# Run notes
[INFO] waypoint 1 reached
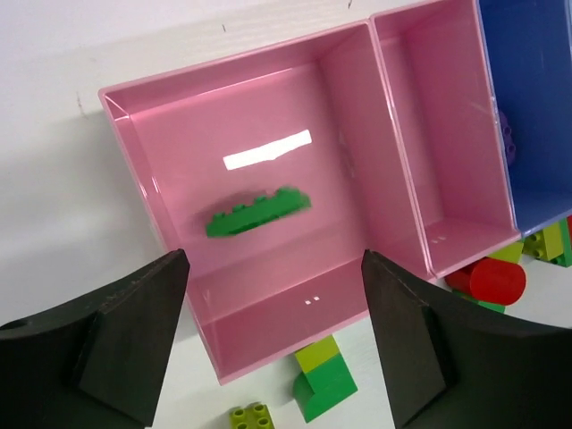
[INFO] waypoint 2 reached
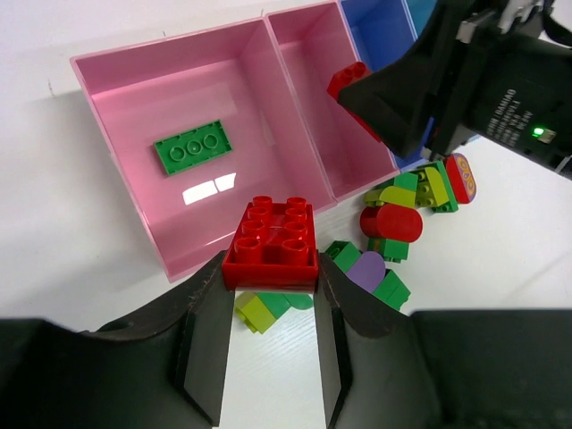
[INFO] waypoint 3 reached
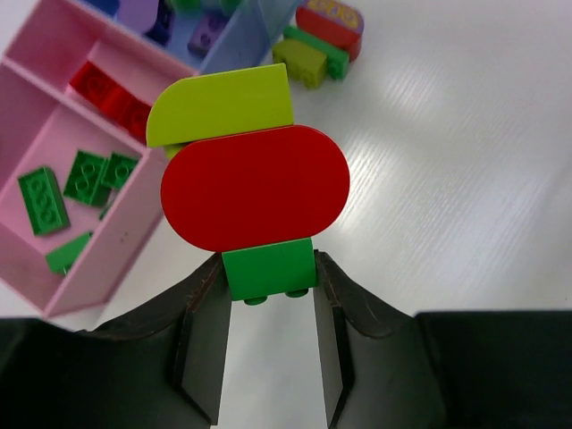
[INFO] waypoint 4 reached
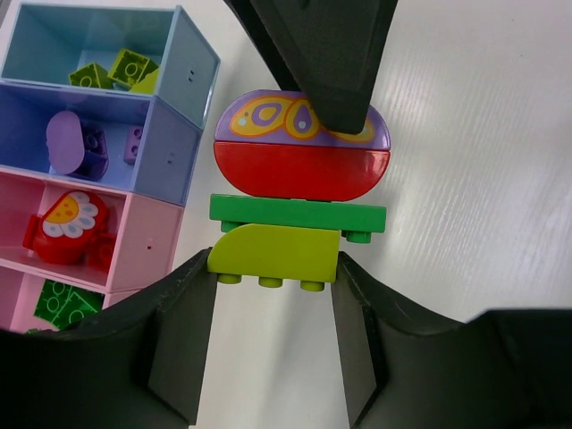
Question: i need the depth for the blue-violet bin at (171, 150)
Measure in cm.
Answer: 29.2

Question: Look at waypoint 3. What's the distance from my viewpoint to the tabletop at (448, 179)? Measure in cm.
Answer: 30.4

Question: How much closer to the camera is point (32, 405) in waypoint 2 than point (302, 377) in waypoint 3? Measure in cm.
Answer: 26.5

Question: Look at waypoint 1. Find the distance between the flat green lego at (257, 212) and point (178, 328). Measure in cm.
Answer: 11.5

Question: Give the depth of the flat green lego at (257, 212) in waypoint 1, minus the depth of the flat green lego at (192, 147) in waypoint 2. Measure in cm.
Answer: -10.5

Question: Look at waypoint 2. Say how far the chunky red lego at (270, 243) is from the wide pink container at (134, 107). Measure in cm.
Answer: 24.0

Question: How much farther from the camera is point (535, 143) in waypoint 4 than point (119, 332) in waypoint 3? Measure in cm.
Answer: 19.7

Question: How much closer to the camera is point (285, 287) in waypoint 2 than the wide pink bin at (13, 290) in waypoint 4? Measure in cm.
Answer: 20.6

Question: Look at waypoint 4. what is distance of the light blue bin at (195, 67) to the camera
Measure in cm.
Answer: 30.2

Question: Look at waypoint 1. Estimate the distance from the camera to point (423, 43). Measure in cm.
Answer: 26.0

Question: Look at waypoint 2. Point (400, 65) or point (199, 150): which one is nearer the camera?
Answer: point (400, 65)

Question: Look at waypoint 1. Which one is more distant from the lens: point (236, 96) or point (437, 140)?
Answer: point (437, 140)

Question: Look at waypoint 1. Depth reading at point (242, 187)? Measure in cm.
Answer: 25.6

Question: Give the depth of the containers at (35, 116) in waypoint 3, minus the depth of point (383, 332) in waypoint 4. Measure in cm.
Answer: 27.4

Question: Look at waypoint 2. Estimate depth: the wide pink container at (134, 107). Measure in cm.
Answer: 30.7

